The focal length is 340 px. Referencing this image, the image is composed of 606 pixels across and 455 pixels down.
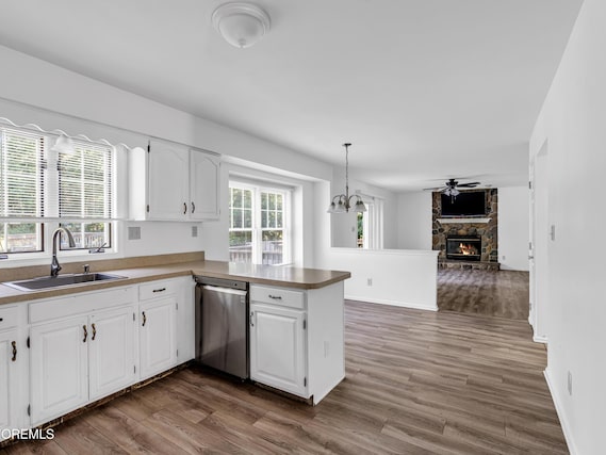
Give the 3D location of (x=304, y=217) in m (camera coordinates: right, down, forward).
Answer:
(0.01, -0.17, 5.99)

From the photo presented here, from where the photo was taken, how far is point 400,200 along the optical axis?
11.1 meters

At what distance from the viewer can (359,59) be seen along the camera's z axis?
2.28 meters

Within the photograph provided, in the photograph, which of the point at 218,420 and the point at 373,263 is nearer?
the point at 218,420

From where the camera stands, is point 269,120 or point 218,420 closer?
point 218,420

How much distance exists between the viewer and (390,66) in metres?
2.39

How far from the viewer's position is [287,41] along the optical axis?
6.67ft

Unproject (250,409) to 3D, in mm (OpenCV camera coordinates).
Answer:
(-369, 1277, 2354)

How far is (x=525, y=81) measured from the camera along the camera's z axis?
105 inches

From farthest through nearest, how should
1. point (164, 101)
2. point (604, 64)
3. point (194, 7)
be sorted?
point (164, 101)
point (194, 7)
point (604, 64)

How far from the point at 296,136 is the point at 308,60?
1924mm

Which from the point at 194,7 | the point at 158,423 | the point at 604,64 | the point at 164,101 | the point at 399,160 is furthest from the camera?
the point at 399,160

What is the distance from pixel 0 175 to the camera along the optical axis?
2308 millimetres

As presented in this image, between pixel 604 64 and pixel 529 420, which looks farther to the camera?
pixel 529 420

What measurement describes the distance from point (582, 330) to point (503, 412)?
100cm

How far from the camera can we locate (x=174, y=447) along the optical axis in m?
1.95

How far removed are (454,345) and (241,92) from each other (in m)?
3.33

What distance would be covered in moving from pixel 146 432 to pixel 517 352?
3.48 metres

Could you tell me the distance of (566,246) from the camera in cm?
210

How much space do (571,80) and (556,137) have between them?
56cm

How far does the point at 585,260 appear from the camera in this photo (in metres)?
1.67

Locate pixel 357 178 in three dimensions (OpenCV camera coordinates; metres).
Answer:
(1.19, -1.08, 7.50)

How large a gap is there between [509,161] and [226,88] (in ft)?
16.8
